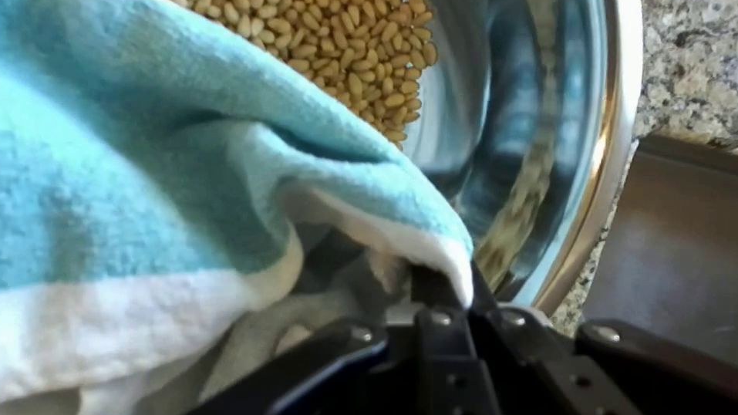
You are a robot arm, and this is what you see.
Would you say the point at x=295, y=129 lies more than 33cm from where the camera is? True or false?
false

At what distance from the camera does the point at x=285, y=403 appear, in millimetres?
roughly 96mm

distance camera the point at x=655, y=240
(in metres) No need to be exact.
roughly 0.31m

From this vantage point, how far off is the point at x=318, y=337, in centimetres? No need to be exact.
roughly 12cm

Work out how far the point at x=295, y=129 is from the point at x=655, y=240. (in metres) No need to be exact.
roughly 0.24m

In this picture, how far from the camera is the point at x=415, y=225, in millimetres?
roughly 138mm

